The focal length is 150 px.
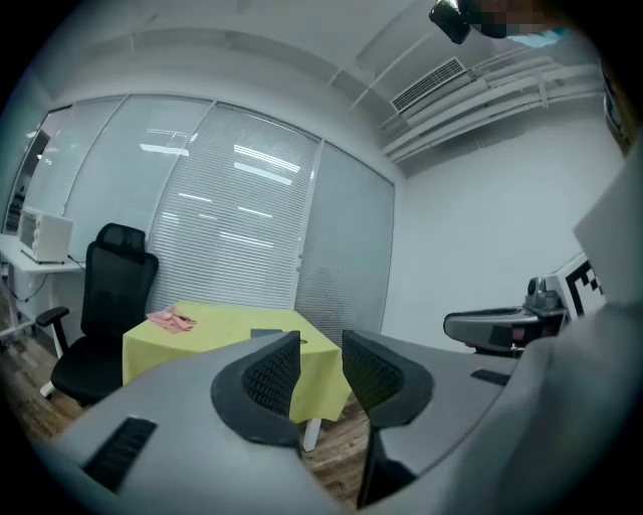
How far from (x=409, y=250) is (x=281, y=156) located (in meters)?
1.616

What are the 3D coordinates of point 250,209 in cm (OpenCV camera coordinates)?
(-50.3, -33.0, 97.7)

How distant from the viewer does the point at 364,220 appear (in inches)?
58.52

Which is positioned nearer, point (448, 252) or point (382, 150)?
point (448, 252)

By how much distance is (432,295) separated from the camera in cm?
124.6

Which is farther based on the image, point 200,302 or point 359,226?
point 359,226

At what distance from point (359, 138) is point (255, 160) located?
129.4cm

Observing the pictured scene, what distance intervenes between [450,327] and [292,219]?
1.122 meters

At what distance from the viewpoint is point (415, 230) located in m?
1.605

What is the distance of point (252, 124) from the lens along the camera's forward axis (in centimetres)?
96.9

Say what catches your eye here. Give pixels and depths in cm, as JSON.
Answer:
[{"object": "notebook", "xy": [265, 331], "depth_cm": 59.2}]

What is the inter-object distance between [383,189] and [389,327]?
5.258 feet

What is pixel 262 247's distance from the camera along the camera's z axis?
101.0 cm

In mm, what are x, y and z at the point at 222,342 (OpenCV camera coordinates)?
(-348, 299, 430)

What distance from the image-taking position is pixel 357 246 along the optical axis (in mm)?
1427

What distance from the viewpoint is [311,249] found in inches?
47.53

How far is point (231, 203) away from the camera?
2.996ft

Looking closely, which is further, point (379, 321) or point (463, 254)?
point (379, 321)
